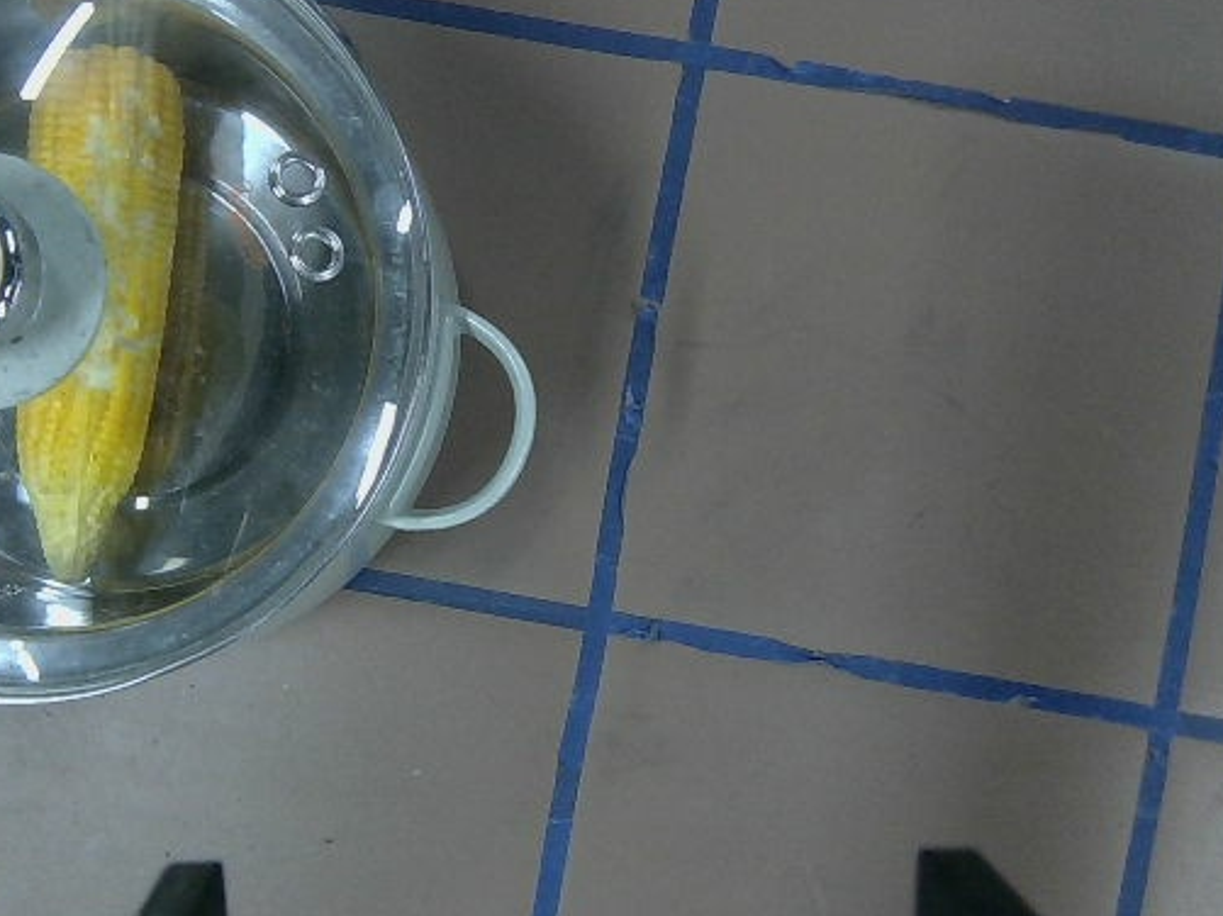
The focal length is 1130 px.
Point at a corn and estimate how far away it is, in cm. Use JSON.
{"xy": [110, 105], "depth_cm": 37.7}
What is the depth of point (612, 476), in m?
0.468
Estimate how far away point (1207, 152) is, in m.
0.466
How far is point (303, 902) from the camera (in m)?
0.467
